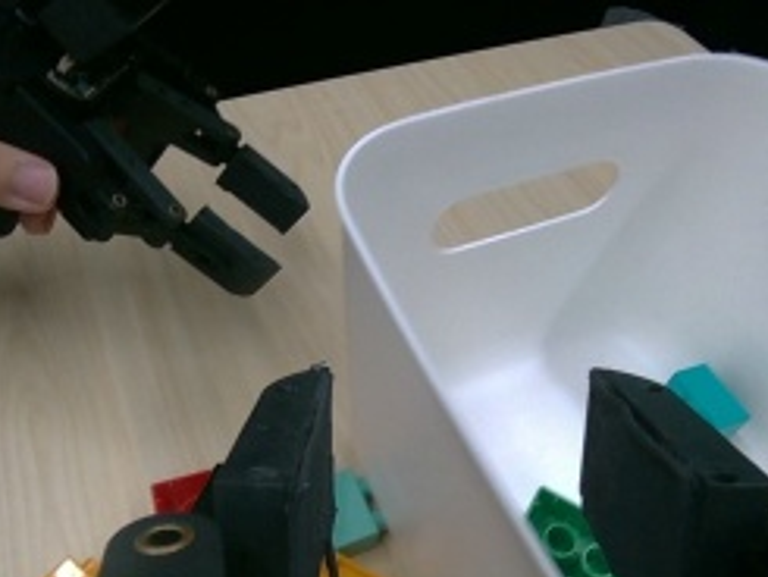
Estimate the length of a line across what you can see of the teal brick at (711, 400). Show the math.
True span ≈ 3.3 cm
Endpoints: (683, 371), (740, 429)
Span in the image = √((740 − 683)² + (429 − 371)²) = 81 px
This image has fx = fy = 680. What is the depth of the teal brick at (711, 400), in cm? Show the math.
Distance = focal length × true span / span in the image = 680 × 3.3 / 81 = 27.7 cm
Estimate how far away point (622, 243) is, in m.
0.303
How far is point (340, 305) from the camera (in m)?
0.360
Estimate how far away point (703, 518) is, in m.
0.070
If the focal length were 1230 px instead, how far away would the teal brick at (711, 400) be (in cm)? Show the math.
Distance = focal length × true span / span in the image = 1230 × 3.3 / 81 = 50.1 cm
